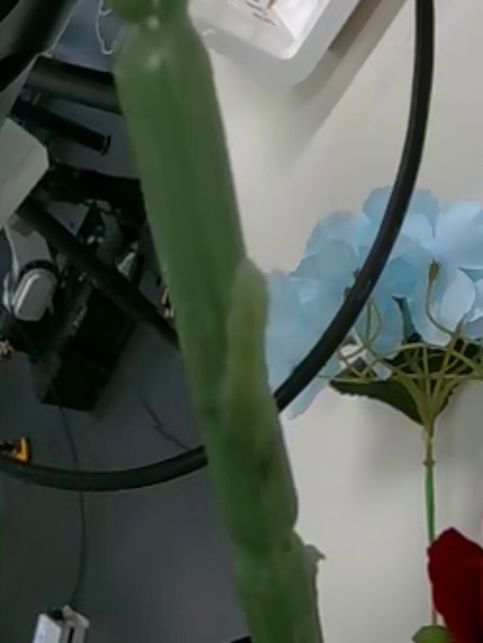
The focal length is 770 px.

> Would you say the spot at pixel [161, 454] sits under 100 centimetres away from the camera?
no
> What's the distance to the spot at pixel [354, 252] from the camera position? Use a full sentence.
The depth at the spot at pixel [354, 252] is 29.2 centimetres.
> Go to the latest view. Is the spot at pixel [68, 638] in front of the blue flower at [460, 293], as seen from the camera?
no
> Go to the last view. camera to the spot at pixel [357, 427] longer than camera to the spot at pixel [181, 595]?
no
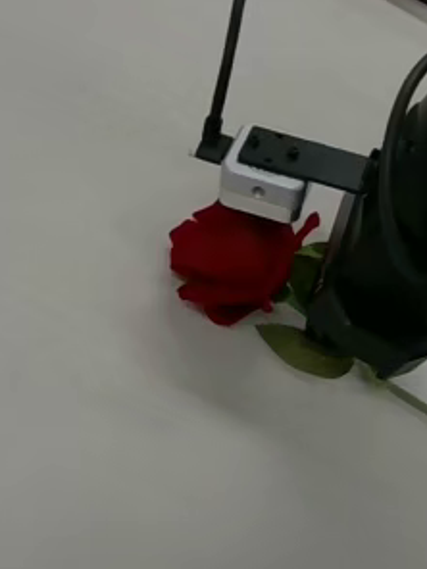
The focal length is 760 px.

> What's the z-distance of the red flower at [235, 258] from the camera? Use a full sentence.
The depth at the red flower at [235, 258] is 40.1 centimetres.
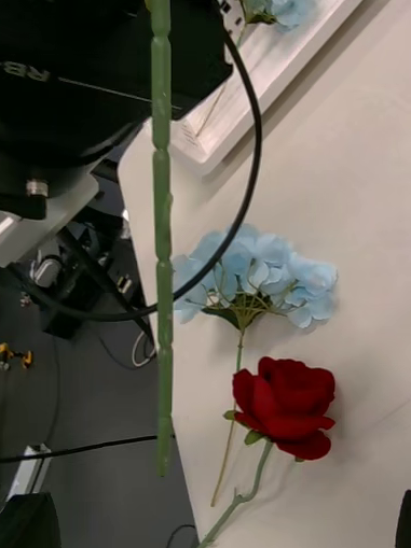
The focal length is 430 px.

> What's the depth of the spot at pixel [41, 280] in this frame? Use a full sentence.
The spot at pixel [41, 280] sits 268.3 centimetres from the camera.
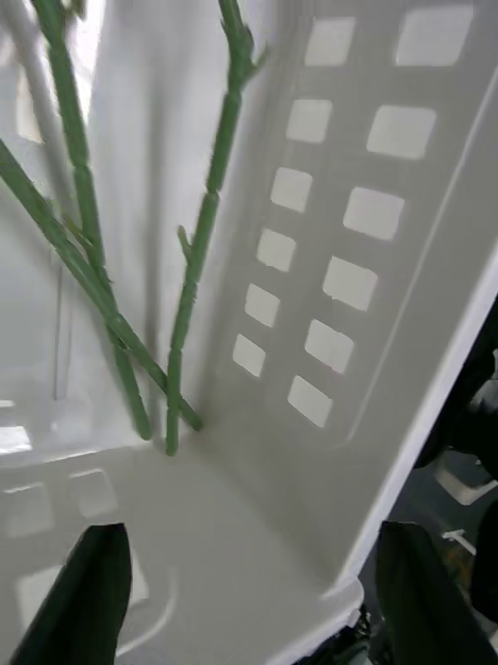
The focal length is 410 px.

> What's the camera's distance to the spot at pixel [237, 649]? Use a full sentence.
Along the camera's viewing axis, the spot at pixel [237, 649] is 13.7 centimetres out.
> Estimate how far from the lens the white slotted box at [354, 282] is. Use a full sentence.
The distance between the lens and the white slotted box at [354, 282] is 14.0 centimetres.
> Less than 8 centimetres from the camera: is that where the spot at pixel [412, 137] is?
no
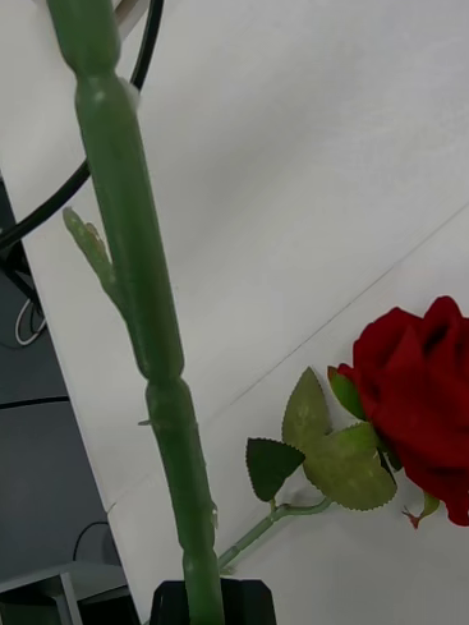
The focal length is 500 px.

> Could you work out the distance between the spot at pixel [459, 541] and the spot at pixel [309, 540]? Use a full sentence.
Measured point to point, the spot at pixel [459, 541] and the spot at pixel [309, 540] are 7.7 centimetres apart.
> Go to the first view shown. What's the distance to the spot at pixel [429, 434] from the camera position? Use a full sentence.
The camera sees the spot at pixel [429, 434] at a depth of 34.8 centimetres.
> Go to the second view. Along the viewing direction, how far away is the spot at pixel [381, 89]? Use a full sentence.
In camera coordinates, the spot at pixel [381, 89] has a depth of 62.3 centimetres.
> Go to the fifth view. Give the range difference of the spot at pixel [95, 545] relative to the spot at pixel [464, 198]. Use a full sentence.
From the viewpoint, the spot at pixel [95, 545] is farther than the spot at pixel [464, 198] by approximately 111.7 centimetres.
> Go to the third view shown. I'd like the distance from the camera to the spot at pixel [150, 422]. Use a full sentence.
In camera coordinates, the spot at pixel [150, 422] has a depth of 180.7 centimetres.
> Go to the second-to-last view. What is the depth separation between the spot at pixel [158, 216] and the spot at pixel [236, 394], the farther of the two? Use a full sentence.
Compared with the spot at pixel [158, 216], the spot at pixel [236, 394] is farther from the lens by 3.7 centimetres.
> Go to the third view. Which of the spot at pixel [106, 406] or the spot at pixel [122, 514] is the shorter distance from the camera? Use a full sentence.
The nearer to the camera, of the spot at pixel [106, 406] and the spot at pixel [122, 514], is the spot at pixel [122, 514].
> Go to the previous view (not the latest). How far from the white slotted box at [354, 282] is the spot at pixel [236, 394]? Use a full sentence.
The Euclidean distance from the spot at pixel [236, 394] to the white slotted box at [354, 282] measures 8.3 centimetres.
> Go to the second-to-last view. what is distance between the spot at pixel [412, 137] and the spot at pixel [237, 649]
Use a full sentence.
The distance separating the spot at pixel [412, 137] and the spot at pixel [237, 649] is roughly 17.4 centimetres.
